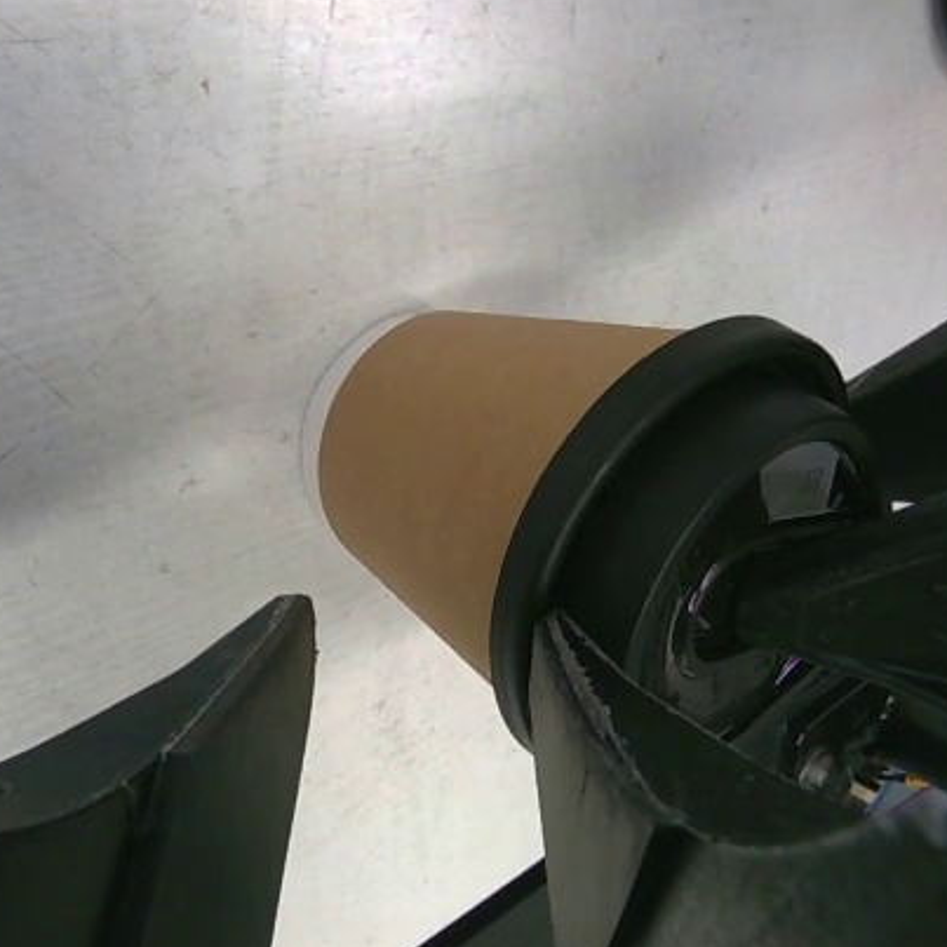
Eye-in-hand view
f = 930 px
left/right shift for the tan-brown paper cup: right by 0.4 cm
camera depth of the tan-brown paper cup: 17.1 cm
